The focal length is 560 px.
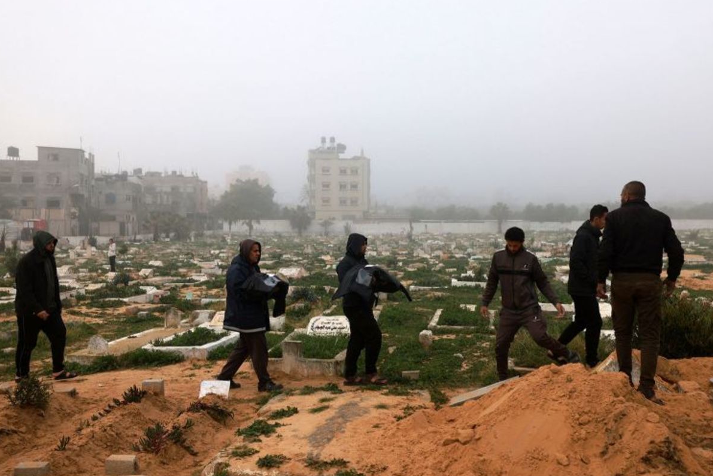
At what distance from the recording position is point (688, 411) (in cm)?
433

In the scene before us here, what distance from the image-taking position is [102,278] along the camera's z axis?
20579mm

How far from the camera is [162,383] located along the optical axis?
584 centimetres

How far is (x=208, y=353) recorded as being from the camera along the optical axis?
28.3 feet

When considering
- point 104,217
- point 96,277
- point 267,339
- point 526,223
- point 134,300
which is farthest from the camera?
point 526,223

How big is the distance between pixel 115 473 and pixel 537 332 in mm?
3924

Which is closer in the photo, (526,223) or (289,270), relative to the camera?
(289,270)

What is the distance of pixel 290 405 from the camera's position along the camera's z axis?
564 centimetres

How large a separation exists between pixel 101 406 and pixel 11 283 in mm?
15801

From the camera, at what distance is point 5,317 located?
512 inches

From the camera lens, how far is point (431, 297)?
15.2 m

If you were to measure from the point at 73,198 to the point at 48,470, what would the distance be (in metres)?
56.0

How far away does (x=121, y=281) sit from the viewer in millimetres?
18627

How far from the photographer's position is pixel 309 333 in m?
9.41

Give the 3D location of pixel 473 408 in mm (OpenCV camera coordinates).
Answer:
(962, 1405, 4648)

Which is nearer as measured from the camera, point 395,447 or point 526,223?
point 395,447

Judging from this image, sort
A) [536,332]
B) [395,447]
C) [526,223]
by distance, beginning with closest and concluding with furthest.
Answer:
1. [395,447]
2. [536,332]
3. [526,223]

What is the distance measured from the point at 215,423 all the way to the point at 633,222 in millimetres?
4154

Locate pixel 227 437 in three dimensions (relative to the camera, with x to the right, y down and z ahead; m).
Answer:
(-1.15, 1.78, 5.05)

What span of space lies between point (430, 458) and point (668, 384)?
265 cm

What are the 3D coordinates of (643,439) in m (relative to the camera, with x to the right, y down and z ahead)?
(1.80, 1.27, 3.53)

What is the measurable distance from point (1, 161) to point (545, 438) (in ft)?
201

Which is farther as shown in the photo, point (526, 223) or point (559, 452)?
point (526, 223)
